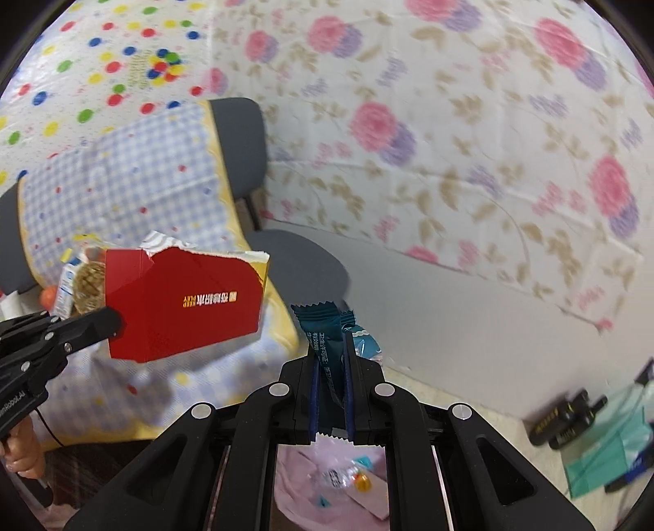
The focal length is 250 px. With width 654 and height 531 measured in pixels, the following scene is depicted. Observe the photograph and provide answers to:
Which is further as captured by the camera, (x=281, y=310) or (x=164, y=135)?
(x=164, y=135)

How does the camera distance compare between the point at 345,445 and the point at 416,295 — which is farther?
the point at 416,295

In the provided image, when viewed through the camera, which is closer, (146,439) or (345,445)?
(146,439)

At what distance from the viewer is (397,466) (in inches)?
1.90

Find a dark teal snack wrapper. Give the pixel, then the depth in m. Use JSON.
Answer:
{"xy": [323, 331], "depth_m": 0.126}

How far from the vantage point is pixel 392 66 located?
13.88 inches

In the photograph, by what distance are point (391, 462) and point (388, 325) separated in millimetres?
656

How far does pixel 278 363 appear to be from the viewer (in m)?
0.296

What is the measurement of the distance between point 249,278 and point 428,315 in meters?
0.508

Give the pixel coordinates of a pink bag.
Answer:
(368, 496)

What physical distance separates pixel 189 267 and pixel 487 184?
0.471 m

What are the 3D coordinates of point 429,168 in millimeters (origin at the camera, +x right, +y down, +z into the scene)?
(193, -214, 429)

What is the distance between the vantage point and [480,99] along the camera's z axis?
29.8cm

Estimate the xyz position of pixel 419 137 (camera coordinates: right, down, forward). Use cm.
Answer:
(17.2, -27.1, 40.9)

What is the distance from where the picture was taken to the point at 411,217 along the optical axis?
503 millimetres

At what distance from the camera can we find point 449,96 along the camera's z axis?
12.95 inches

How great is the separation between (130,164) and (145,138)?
72 millimetres

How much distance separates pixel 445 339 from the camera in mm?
585

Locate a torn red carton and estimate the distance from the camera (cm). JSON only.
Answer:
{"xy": [184, 302], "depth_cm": 15.1}

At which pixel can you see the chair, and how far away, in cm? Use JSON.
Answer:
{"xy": [241, 127], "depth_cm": 49.5}

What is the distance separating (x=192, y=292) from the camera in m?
0.155
